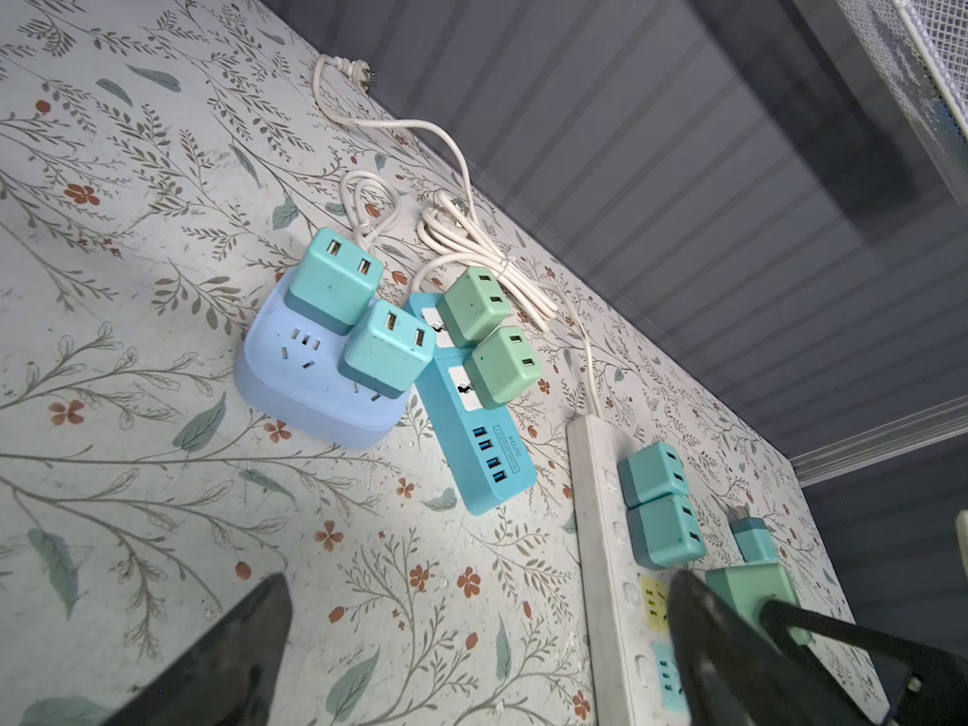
Q: Would it be wrong to deny that the pale blue socket block @ (653, 477) is to the left of the blue power strip @ (480, 440), from the camera's perspective?
A: No.
Q: To widen the gap between the pale blue socket block @ (653, 477) and the green plug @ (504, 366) by moving only the green plug, should it be shoved right or left in the image?
A: Left.
Q: After turning the picture upside down, would the white power strip @ (633, 661) end up nearer the top edge than the green plug?
A: Yes.
Q: Plotting raw top-origin pixel (x, y) centers on a standard y-up chart, which point sits nearer the chart's top, the white power strip @ (633, 661) or the blue power strip @ (480, 440)?
A: The white power strip.
